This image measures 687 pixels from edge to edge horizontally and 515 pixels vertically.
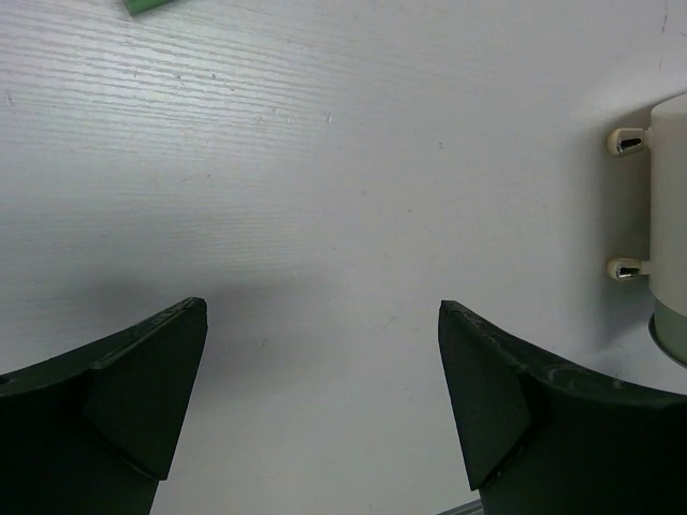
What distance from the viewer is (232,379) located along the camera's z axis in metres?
0.280

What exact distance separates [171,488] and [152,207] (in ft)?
0.618

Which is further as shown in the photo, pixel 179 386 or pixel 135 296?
pixel 135 296

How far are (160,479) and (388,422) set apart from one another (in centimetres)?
26.3

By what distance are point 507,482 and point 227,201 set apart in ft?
0.686

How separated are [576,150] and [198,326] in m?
0.366

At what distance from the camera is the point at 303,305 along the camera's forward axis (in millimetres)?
290

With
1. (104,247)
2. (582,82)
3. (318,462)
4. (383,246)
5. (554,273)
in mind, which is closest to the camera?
(104,247)

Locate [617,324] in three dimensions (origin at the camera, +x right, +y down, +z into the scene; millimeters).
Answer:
(311, 69, 459)

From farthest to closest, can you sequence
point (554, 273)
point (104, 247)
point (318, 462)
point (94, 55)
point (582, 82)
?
point (554, 273) → point (582, 82) → point (318, 462) → point (104, 247) → point (94, 55)

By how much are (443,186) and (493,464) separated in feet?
0.813

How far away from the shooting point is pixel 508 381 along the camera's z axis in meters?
0.089

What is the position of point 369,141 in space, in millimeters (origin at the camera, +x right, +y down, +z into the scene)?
(23, -81, 283)

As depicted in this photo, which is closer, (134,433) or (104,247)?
(134,433)

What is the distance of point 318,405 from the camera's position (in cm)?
31.5

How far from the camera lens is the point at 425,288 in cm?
33.2

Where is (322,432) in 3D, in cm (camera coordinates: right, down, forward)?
(-1.0, 13.1, 32.2)

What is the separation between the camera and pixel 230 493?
300 millimetres

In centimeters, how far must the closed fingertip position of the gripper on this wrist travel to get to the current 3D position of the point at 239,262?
12.8

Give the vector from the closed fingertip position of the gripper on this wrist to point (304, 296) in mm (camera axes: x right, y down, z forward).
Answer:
(-16, 7, 140)

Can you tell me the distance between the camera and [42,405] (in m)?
0.068

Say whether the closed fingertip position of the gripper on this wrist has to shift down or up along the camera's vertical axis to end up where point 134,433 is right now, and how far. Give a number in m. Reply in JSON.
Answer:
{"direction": "down", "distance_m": 0.024}

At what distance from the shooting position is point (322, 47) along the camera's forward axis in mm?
255

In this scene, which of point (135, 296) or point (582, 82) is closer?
point (135, 296)

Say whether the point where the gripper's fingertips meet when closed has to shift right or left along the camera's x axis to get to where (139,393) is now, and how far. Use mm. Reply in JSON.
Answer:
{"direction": "left", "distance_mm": 42}

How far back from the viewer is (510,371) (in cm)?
8.7

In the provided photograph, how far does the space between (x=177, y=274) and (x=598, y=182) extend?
37.7 cm
